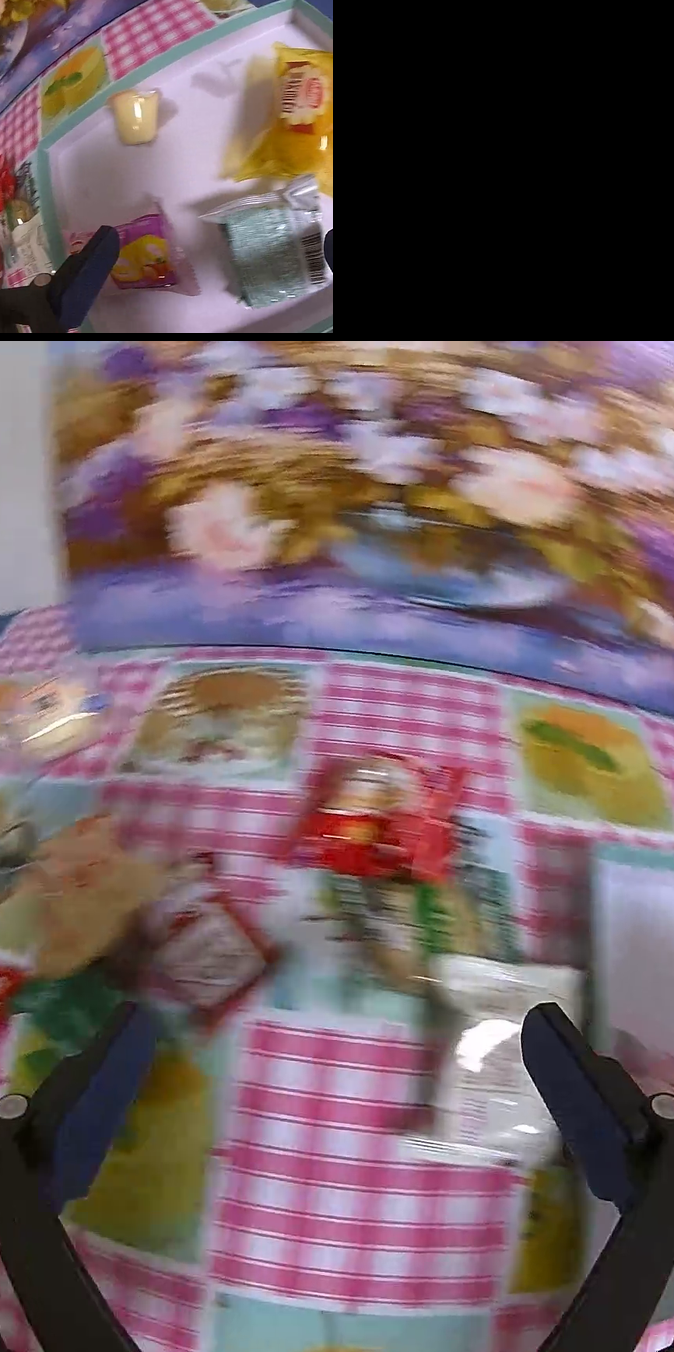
**Question:** The purple-yellow packet at (145, 257) or the pale jelly cup at (137, 120): which one is nearer the camera?
**Answer:** The purple-yellow packet.

**Question:** Estimate the camera's range to the green-silver packet at (275, 253). In mm, please.
**Answer:** 115 mm.

**Question:** Need depth of the yellow snack bag at (299, 121) from the camera. In mm, please.
**Answer:** 117 mm.

**Question:** Estimate the camera's range to pixel (297, 228). In mm, please.
**Answer:** 111 mm.

**Question:** Who's closer to the camera, pixel (310, 286) or pixel (328, 214)?
**Answer:** Pixel (310, 286).

**Question:** How much distance separates the camera from pixel (121, 7)? In mm, please.
**Answer:** 288 mm.

